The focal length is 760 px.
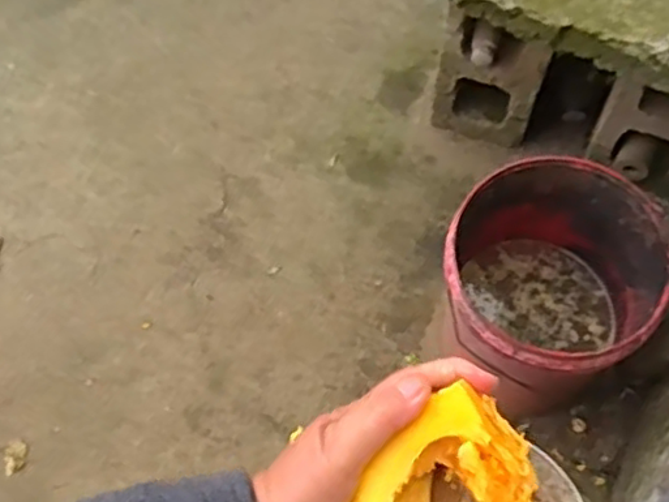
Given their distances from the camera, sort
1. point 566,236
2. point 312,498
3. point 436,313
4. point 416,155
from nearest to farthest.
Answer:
point 312,498
point 566,236
point 436,313
point 416,155

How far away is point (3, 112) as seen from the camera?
5.134ft

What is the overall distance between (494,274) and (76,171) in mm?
834

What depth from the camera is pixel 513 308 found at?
4.082 feet

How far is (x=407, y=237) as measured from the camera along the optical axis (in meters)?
1.458

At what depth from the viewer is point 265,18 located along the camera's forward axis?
63.63 inches

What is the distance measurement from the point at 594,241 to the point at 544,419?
12.53 inches

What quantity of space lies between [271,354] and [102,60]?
0.719 meters

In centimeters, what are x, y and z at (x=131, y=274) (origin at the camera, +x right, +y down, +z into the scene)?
(-38.7, 4.6, 143.6)

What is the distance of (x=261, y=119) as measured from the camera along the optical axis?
60.61 inches

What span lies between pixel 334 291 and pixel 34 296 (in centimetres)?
57.2

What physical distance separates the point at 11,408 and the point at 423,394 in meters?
1.188

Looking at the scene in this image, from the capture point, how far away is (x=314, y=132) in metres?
1.537

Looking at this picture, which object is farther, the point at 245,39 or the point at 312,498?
the point at 245,39

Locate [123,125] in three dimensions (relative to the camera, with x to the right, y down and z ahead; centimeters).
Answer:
(-42.6, -24.9, 155.1)

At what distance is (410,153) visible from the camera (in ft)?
4.983

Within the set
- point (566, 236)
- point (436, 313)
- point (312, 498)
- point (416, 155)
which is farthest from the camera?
point (416, 155)

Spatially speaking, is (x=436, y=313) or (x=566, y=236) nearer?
(x=566, y=236)

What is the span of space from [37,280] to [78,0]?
0.602 meters

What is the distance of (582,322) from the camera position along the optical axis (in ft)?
4.036

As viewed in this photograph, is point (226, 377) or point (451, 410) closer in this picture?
point (451, 410)

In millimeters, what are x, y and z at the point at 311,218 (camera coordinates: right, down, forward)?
(-46, -60, 1474)

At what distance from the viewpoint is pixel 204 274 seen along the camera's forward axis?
1.436 m
